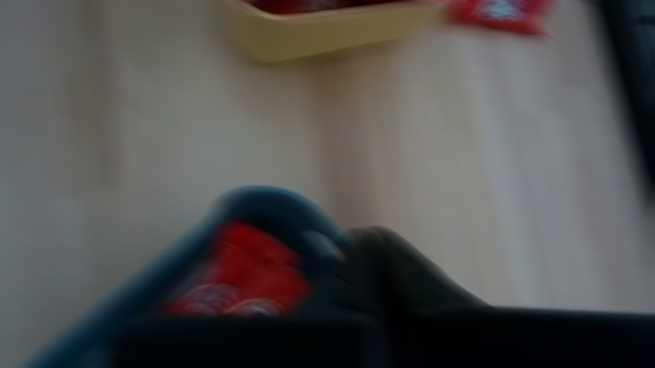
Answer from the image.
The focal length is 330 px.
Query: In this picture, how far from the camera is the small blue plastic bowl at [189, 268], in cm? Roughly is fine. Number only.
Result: 15
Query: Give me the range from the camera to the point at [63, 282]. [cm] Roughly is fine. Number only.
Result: 16
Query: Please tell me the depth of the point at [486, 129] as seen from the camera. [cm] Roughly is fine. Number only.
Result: 24
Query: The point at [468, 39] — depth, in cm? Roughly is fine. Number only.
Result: 25
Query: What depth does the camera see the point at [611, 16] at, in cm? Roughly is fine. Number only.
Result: 29
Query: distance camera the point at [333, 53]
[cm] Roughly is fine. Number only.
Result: 21
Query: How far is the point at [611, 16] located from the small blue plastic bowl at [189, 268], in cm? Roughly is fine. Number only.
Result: 38
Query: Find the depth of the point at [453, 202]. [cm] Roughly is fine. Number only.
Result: 22
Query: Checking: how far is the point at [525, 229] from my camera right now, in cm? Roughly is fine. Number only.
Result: 24
